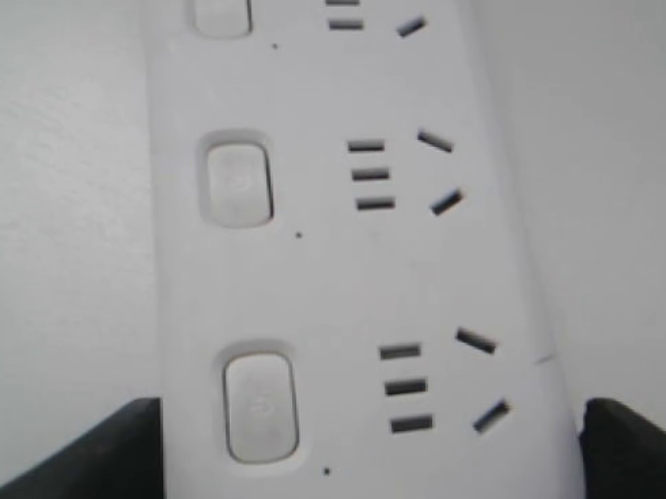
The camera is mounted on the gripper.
Is the power strip at x=371, y=448 less than 2.6 centimetres from where the fingers end?
A) Yes
B) No
Answer: A)
